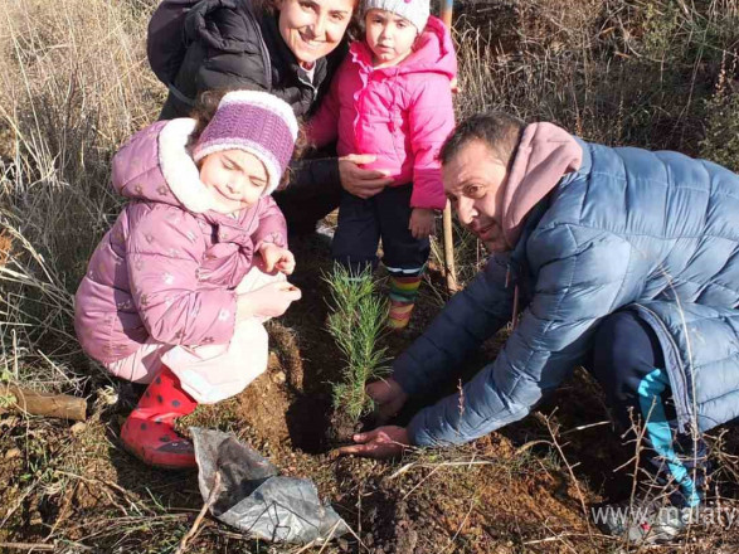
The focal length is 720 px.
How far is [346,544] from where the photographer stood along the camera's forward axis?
221 cm

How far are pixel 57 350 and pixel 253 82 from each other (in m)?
1.42

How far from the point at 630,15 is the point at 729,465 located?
3.36m

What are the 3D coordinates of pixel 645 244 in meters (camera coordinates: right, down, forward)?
(0.83, -0.10, 2.16)

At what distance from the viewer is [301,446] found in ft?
9.50

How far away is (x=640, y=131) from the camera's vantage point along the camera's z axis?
4295mm

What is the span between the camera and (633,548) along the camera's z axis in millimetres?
2175

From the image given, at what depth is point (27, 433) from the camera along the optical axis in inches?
103

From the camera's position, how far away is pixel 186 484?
2.54 meters

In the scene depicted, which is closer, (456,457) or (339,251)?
(456,457)

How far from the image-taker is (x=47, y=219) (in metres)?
3.38

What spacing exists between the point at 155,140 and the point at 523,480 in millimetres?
1724

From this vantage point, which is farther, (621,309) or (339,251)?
(339,251)

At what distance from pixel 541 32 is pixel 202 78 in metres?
2.96

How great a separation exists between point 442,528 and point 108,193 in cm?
241

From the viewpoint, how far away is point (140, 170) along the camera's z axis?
2311 mm

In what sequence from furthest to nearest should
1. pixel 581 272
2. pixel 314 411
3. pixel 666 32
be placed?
pixel 666 32, pixel 314 411, pixel 581 272

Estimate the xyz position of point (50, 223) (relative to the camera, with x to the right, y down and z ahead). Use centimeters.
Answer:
(-147, -25, 332)

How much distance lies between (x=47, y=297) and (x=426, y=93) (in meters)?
1.87

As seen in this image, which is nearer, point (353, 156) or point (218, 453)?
point (218, 453)

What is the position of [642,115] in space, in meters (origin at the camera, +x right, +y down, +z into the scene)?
(1.67, -0.99, 4.38)

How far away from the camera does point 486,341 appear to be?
3.19 metres

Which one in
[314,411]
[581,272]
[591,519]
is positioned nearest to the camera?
[581,272]
